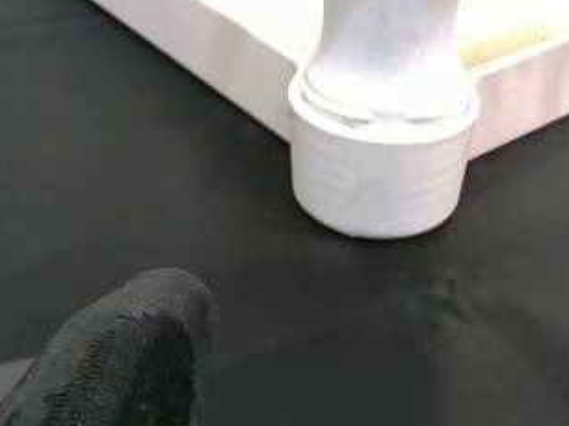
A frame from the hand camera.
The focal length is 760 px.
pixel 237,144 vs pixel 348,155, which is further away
pixel 237,144

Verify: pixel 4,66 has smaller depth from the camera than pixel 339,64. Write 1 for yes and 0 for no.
0

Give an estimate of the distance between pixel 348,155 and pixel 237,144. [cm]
7.4

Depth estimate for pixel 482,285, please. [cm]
23.0

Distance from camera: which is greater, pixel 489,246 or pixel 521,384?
pixel 489,246

